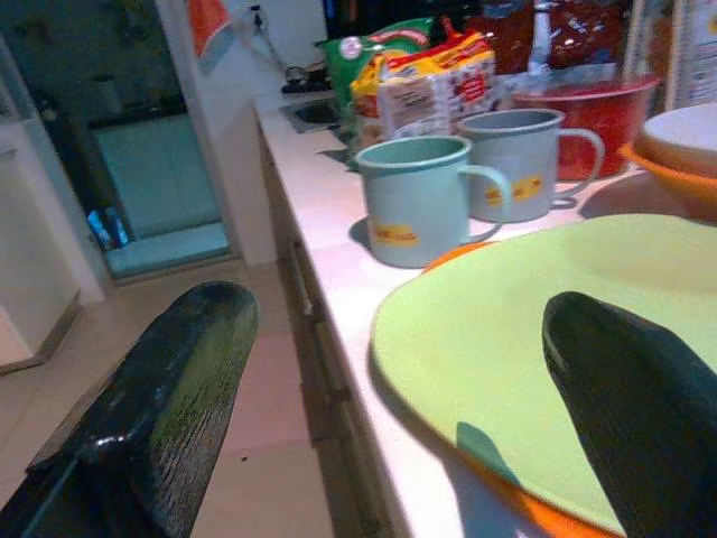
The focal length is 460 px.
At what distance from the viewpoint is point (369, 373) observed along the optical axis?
24.1cm

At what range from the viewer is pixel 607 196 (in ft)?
1.285

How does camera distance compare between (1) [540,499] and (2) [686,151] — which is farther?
(2) [686,151]

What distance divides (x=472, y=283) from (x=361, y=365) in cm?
8.3

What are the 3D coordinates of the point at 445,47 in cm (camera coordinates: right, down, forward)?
(9.2, -24.3, 48.7)

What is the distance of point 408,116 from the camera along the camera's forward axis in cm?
46.4

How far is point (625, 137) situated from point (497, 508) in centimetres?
37.7

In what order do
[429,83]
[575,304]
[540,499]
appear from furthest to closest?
[429,83]
[540,499]
[575,304]

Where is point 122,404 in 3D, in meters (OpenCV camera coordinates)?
(-0.031, 0.017, 0.059)

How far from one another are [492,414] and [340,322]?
0.420ft

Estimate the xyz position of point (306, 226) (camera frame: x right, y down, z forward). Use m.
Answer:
(-0.053, -0.044, 0.445)

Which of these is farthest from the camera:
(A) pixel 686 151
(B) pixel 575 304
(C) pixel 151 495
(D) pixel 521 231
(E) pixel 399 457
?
(D) pixel 521 231

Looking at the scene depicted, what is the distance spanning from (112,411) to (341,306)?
0.249 meters

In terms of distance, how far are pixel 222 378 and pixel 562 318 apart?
68mm

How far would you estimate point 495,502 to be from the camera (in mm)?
161

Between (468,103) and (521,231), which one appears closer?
(521,231)

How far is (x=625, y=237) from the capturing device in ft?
0.942

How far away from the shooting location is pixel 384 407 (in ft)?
0.714

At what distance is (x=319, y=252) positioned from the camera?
38.7cm

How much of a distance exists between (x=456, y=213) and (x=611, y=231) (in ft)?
0.329

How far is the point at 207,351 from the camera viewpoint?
0.248 ft

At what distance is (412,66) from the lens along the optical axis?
47.2 cm

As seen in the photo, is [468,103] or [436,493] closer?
[436,493]
